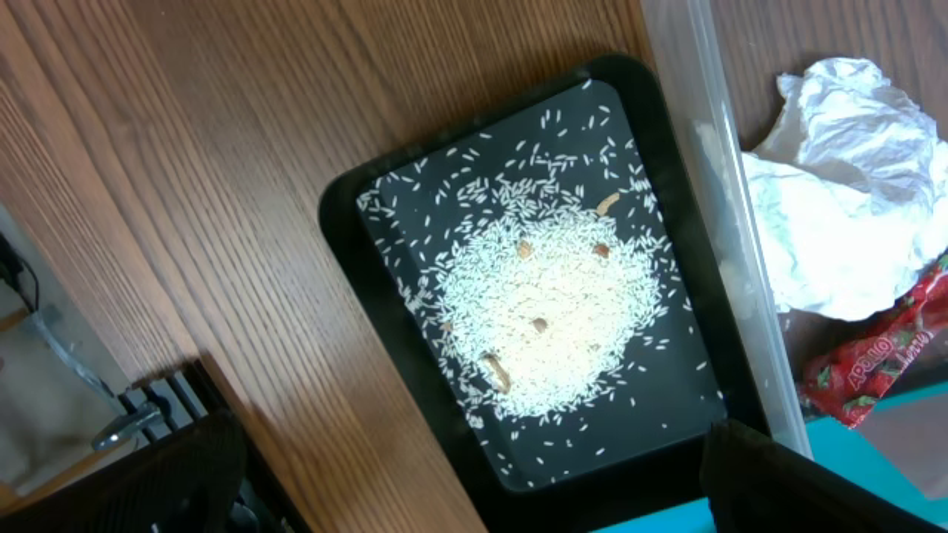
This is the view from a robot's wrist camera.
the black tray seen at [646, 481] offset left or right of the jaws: 11.8 centimeters right
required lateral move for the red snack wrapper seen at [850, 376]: right
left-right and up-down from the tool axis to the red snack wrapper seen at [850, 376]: 21.4 centimeters right, then 10.2 centimeters down
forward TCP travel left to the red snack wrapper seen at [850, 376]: 14.5 centimeters
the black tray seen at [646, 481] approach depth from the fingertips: 16.0 centimeters
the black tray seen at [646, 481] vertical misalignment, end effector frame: 20.5 centimeters down
